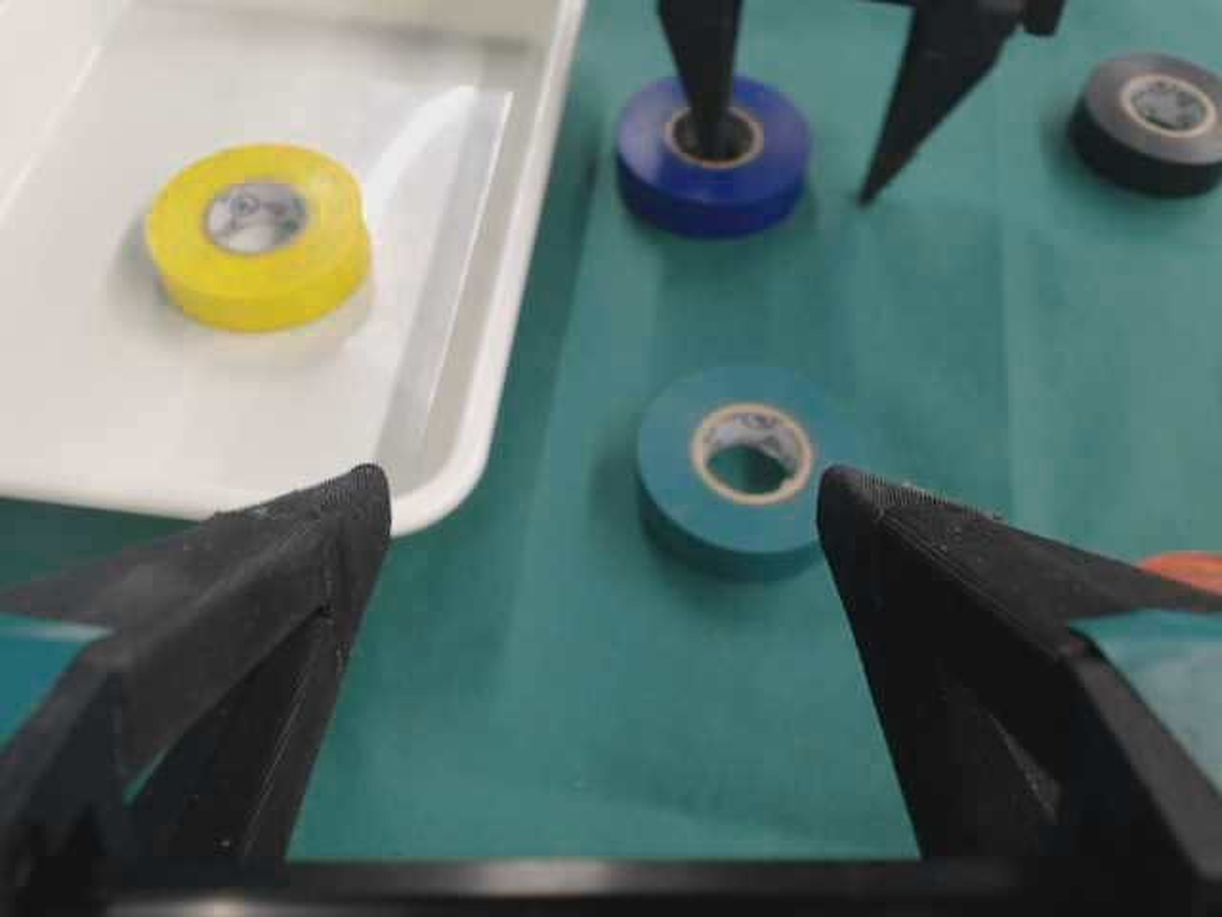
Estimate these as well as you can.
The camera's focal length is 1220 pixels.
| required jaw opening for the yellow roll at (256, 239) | 71mm |
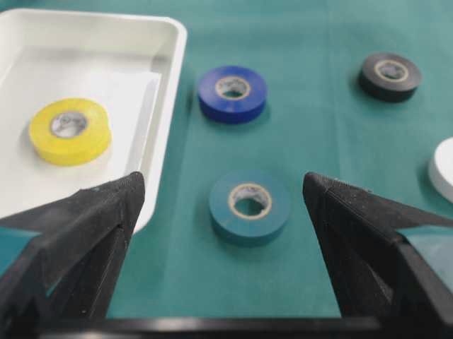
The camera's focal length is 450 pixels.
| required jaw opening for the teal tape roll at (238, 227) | 69mm |
